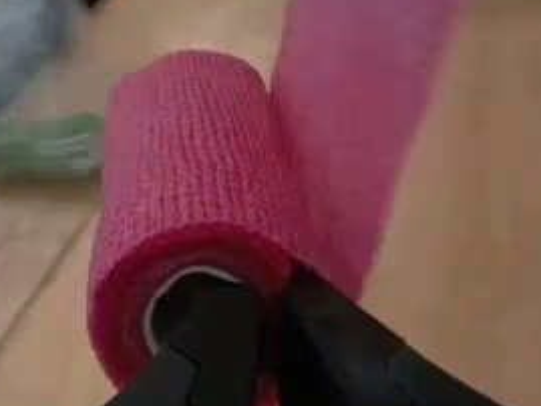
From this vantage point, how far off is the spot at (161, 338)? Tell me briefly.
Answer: 9.8 cm from the camera.
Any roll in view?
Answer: yep
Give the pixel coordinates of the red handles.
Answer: The camera can't see the red handles from here.
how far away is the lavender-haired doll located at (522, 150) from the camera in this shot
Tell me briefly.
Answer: I don't see any lavender-haired doll in this image.
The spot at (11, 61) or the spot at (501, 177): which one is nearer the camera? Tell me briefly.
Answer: The spot at (501, 177) is in front.
